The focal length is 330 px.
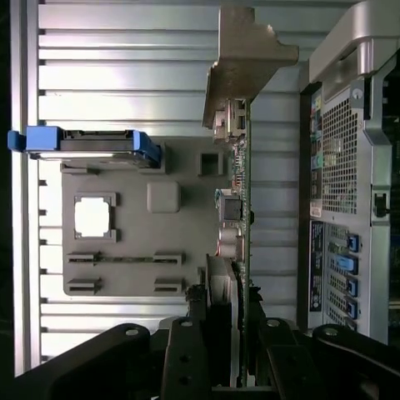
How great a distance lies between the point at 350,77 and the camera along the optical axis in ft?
1.021

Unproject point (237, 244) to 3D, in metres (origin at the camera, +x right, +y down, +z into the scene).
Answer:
(0.017, 0.020, 0.146)

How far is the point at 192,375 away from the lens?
0.077m

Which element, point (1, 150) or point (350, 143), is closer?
point (350, 143)

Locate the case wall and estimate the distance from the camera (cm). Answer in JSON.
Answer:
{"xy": [348, 166], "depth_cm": 31.4}

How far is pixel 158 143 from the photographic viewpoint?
1.305 feet

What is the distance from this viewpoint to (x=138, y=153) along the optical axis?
29.7 cm

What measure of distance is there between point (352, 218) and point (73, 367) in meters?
0.283

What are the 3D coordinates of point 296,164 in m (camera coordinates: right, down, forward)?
(0.128, -0.048, 0.434)

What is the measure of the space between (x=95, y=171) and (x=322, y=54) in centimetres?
29.8

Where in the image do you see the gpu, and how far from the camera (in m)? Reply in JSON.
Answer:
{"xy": [241, 209], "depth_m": 0.145}

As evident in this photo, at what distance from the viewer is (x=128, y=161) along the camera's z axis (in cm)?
31.8

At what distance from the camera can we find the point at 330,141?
1.174 feet

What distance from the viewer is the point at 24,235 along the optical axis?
44.5cm

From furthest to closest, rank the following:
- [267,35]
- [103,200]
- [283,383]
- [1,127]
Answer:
1. [1,127]
2. [103,200]
3. [267,35]
4. [283,383]

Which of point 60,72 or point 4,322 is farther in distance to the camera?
point 4,322

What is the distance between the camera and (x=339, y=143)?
333mm

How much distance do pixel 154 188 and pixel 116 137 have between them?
54 mm

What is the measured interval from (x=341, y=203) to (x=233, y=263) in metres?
0.223
